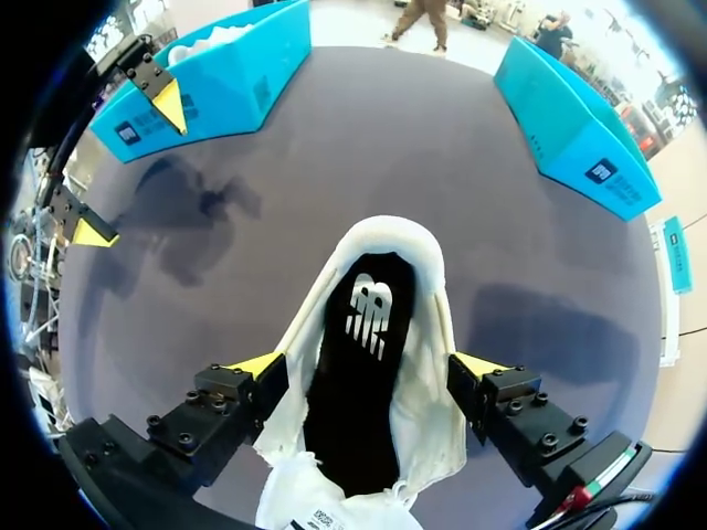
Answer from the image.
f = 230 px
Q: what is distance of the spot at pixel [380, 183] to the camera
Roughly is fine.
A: Approx. 23 cm
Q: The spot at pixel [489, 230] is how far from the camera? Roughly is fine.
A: Approx. 23 cm
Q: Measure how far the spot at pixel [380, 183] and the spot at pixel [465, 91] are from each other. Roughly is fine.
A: Approx. 29 cm
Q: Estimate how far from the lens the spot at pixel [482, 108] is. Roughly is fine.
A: Approx. 29 cm
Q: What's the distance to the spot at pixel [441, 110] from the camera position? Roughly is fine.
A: Approx. 27 cm
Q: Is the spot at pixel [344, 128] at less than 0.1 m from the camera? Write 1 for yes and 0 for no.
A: 0
